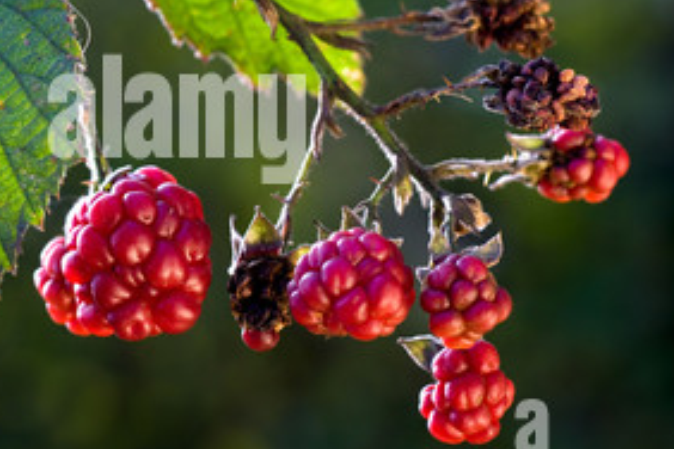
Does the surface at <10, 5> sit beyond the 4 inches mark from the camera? yes
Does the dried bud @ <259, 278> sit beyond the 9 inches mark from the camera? no
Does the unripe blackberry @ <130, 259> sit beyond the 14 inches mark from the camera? no
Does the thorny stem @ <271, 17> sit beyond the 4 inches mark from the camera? yes
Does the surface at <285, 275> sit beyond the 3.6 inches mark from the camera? yes
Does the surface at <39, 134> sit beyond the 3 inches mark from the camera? yes
